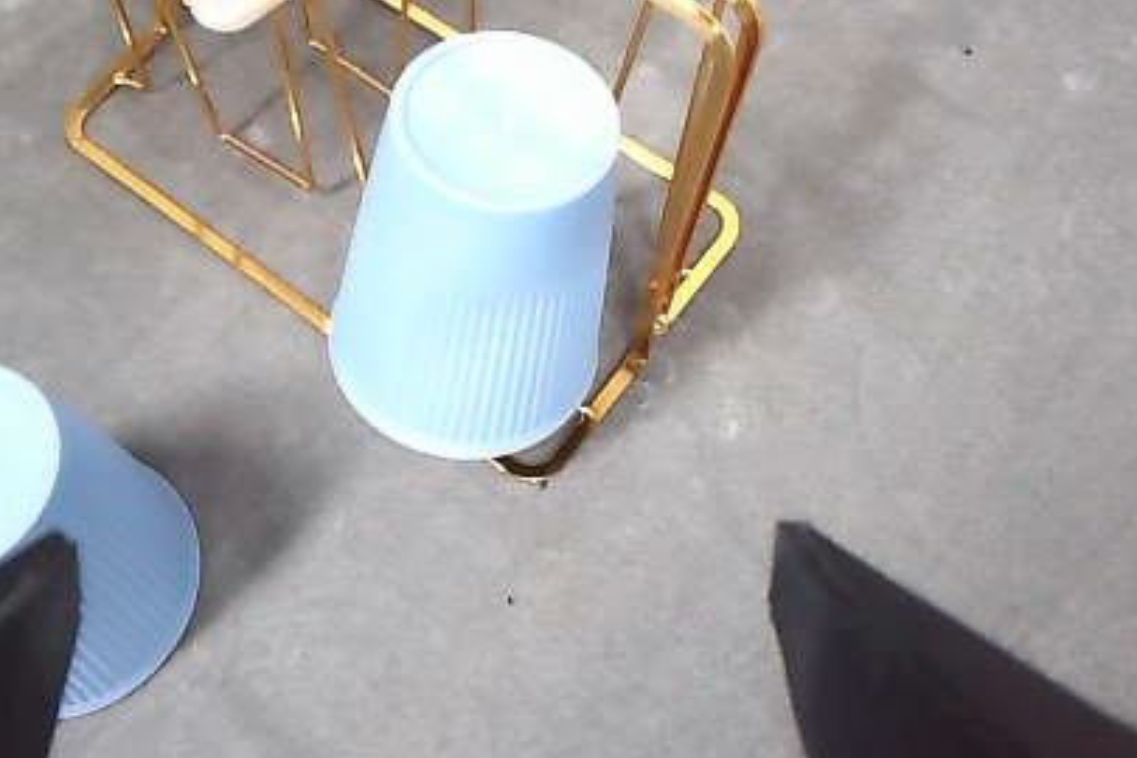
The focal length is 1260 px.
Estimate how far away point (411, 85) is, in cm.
30.7
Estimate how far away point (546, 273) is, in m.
0.31
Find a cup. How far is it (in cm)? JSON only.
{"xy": [467, 313], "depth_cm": 31.2}
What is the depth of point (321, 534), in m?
0.40
